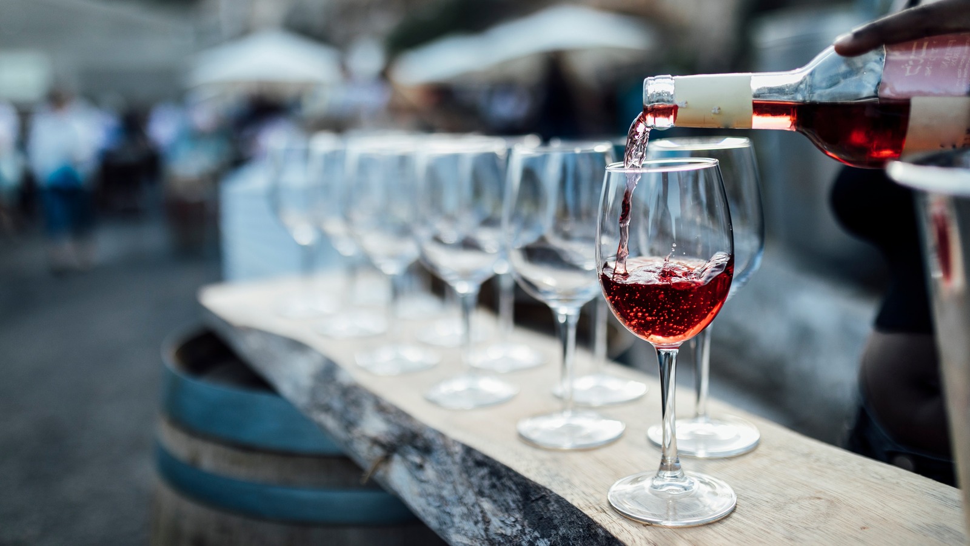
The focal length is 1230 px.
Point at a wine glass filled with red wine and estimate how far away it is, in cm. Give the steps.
Position in the image: (665, 306)
Edges: (662, 161), (672, 525)
Size in pixels = sqrt((672 - 662)^2 + (525 - 161)^2) = 364 px
Actual size ≈ 20.1 cm
Distance from the camera = focal length * actual size / size in pixels = 1230 * 20.1 / 364 = 67.9 cm
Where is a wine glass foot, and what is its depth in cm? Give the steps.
Position in the image: (672, 499)
Edges: (606, 497), (736, 502)
Size in pixels = sqrt((736 - 606)^2 + (502 - 497)^2) = 130 px
Actual size ≈ 7.4 cm
Distance from the camera = focal length * actual size / size in pixels = 1230 * 7.4 / 130 = 70.0 cm
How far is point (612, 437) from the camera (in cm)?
80.6
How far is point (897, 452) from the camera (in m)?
0.93
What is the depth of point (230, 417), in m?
1.03
